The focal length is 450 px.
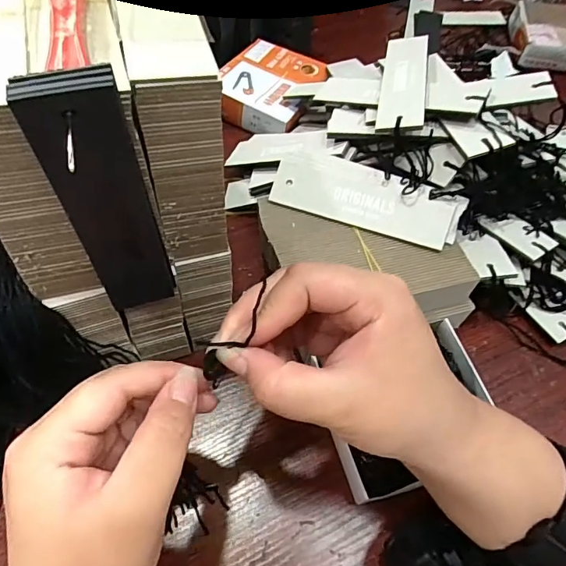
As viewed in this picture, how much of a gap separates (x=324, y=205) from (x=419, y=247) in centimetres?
7.3

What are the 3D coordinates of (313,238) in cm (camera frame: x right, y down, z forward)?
(2.2, -3.1, 31.9)

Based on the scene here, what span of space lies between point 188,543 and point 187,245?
0.580 ft

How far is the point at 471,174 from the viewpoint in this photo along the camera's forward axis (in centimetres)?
32.2

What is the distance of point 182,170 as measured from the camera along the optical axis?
20.2 cm

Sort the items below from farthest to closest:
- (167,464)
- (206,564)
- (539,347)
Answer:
(539,347) > (206,564) > (167,464)

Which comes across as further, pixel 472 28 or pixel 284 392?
pixel 472 28

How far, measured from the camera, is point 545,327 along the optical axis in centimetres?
35.8

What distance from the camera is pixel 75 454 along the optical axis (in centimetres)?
17.3

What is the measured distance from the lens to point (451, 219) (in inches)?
12.44

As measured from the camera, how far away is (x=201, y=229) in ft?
0.772

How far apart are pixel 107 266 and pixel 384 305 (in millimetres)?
128

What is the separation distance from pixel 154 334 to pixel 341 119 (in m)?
0.213

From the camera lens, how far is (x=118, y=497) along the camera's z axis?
159mm

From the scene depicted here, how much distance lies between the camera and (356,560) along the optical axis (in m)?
0.270

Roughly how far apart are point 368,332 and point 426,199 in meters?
0.164

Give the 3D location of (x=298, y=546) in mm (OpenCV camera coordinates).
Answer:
(10, 159, 273)

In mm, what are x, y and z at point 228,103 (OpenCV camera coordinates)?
(-55, -182, 459)

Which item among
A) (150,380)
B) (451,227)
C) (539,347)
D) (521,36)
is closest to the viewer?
(150,380)

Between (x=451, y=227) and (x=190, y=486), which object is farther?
(x=451, y=227)

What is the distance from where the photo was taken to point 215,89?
17.3cm

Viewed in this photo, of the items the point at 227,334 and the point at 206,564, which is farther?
the point at 206,564

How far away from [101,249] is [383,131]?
0.679ft
